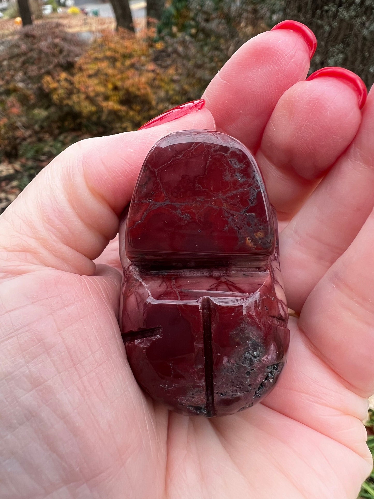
Input: The burgundy mookaite stone @ (201, 278) is how far from the camera?
A: 0.071 m
B: 0.122 m
C: 0.042 m
Output: B
Input: How far away from the viewer does point (339, 127) sit?
A: 0.135 m
B: 0.068 m
Output: A
Input: Looking at this photo, what's the depth of point (60, 292)?
A: 0.124 m
B: 0.073 m
C: 0.043 m
D: 0.210 m
Output: A
Input: Estimate the camera's range to point (174, 115).
A: 0.099 m
B: 0.143 m
Output: B
Input: Please tell me the depth of point (107, 319) as seen from the camera.
A: 0.127 m
B: 0.061 m
C: 0.263 m
Output: A
